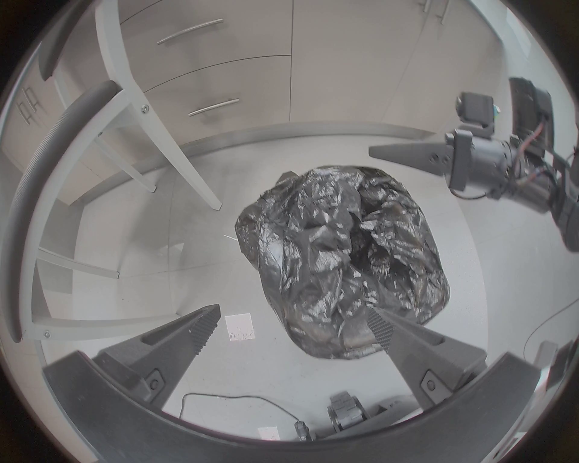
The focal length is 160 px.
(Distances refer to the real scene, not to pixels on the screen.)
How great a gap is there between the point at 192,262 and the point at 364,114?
31.13 inches

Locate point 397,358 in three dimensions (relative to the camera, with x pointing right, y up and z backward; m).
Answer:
(0.053, -0.062, -0.052)

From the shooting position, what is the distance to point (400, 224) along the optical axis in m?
0.200

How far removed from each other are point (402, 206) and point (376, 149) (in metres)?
0.117

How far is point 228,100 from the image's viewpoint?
339mm

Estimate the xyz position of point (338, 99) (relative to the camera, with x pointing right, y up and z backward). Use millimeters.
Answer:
(164, 437, -404)

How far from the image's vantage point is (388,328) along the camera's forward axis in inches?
2.52

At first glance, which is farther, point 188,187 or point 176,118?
point 188,187

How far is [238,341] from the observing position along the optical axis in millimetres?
355

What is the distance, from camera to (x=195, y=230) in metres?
0.458

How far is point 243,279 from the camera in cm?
41.4

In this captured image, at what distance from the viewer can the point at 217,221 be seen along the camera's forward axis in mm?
471

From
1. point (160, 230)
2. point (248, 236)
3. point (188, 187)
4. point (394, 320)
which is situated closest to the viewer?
point (394, 320)

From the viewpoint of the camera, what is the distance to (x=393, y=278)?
0.661ft

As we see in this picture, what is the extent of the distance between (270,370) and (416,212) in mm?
485

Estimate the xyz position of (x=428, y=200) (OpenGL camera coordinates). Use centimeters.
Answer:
(61.2, 13.5, -53.2)

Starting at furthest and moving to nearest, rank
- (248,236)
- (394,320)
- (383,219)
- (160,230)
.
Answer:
(160,230) → (383,219) → (248,236) → (394,320)

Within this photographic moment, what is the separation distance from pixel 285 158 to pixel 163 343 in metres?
0.611

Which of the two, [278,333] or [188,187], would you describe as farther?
[188,187]

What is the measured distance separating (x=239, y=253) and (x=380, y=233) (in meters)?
0.366

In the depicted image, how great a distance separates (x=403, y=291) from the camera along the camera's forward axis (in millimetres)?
175

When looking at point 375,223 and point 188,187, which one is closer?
point 375,223

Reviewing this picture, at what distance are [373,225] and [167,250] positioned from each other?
0.576m
